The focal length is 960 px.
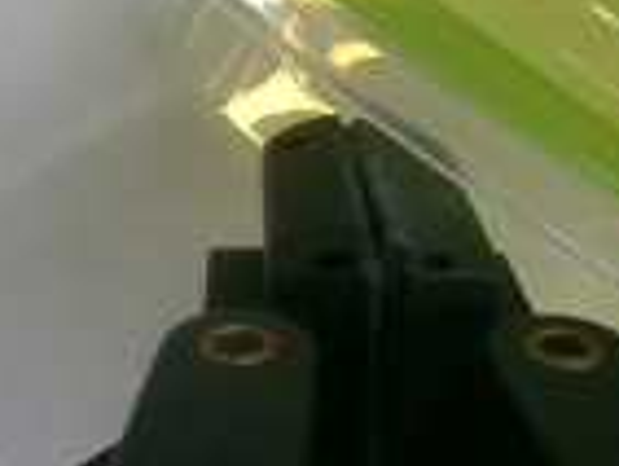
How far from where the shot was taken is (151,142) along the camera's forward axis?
0.416 ft

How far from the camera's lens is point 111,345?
0.114 m

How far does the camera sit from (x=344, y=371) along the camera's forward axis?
81 mm

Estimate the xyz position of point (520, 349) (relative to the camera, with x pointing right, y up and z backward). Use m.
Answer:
(0.016, -0.009, -0.075)

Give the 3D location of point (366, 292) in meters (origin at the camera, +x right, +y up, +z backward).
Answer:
(0.005, -0.005, -0.080)

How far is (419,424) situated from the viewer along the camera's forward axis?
0.081m

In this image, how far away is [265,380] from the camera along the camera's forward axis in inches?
2.76

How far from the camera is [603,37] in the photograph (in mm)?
169

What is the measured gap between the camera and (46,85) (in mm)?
124

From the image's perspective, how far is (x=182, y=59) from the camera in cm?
12.8

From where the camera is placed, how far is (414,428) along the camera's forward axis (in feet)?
0.267

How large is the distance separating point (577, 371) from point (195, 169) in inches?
2.69

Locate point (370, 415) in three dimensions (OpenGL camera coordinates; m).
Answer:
(0.005, -0.016, -0.082)

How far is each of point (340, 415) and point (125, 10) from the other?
0.243ft
